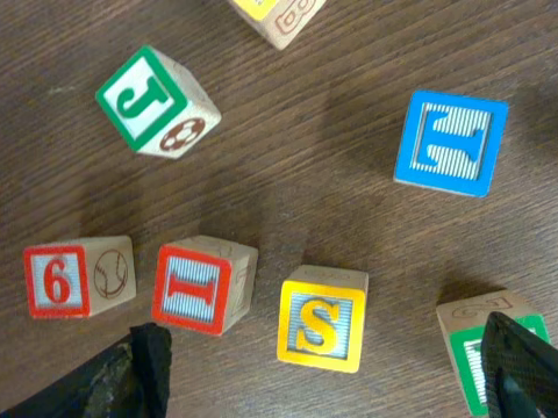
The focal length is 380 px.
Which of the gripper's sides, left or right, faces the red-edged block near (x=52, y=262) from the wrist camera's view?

left

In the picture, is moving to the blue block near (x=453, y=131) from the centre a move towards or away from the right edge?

towards

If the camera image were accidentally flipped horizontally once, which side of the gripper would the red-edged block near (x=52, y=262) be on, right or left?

right

